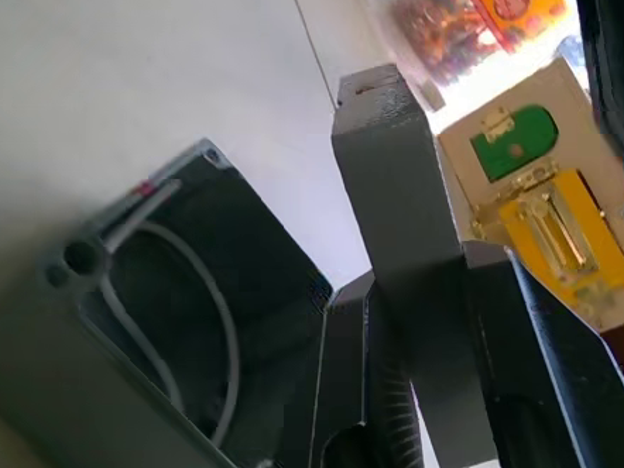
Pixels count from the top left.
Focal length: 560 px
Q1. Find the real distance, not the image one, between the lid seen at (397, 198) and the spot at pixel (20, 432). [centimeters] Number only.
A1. 9.7

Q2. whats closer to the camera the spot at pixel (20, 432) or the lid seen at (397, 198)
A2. lid seen at (397, 198)

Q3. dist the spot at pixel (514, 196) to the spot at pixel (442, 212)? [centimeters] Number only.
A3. 47.2

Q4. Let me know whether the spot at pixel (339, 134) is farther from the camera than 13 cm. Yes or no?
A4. No

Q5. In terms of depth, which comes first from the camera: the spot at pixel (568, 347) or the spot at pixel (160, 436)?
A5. spot at pixel (568, 347)

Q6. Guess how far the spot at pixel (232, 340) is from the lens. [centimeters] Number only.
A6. 17.6

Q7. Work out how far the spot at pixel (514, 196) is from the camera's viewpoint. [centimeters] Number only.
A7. 51.9

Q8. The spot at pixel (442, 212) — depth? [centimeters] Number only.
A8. 8.3

